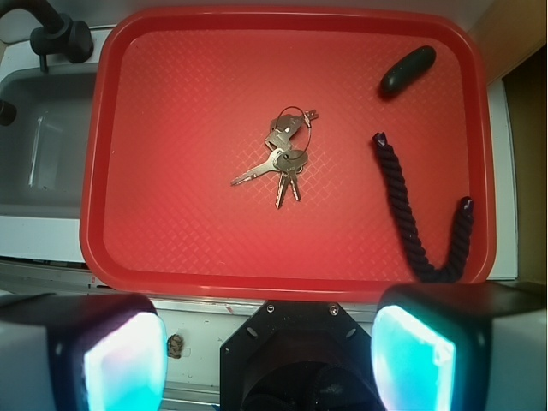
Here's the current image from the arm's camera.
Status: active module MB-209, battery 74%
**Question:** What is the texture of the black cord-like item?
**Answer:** Twisted, like rope

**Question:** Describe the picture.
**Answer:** A gripper is over a red tray holding a bunch of keys, a dark green elongated object and a black twisted rope, with a grey sink to the left.

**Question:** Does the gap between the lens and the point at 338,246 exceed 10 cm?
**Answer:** yes

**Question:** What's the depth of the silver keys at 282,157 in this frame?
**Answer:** about 28.9 cm

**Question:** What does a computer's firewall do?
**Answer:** It monitors network traffic and blocks connections that aren't allowed.

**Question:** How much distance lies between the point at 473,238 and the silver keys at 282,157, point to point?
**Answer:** about 21.5 cm

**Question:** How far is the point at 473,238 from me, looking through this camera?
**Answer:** about 27.8 cm

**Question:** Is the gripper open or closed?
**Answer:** Open

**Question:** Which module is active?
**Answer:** MB-209

